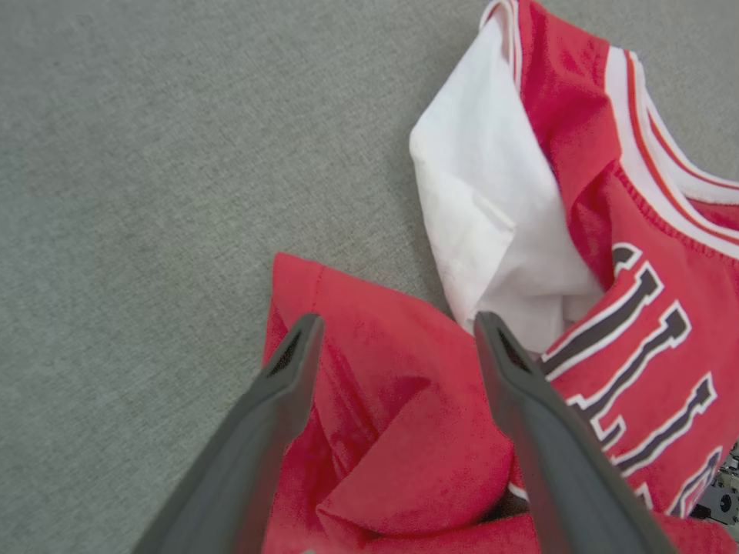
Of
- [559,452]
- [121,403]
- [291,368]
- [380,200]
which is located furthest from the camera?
[380,200]

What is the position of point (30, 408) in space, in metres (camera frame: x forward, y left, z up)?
(0.123, 0.108, -0.042)

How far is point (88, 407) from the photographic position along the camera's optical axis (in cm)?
12.6

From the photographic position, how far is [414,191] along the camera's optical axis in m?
0.160

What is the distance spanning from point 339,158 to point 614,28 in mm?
187

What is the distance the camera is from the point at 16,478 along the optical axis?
120 mm

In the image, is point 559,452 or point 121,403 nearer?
point 559,452

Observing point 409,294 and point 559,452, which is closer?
point 559,452

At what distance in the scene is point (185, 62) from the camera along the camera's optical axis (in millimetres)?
151

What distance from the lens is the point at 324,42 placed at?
164 millimetres

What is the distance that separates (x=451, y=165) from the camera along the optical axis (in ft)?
0.481

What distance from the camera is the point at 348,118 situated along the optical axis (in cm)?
15.9

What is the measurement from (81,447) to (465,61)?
193 mm

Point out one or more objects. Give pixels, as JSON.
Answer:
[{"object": "garment", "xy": [667, 254]}]

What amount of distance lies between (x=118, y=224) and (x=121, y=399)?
2.35 inches

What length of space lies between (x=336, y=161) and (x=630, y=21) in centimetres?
20.6

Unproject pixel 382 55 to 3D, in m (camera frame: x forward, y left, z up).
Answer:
(0.168, -0.005, 0.100)

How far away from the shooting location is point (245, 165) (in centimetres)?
14.8
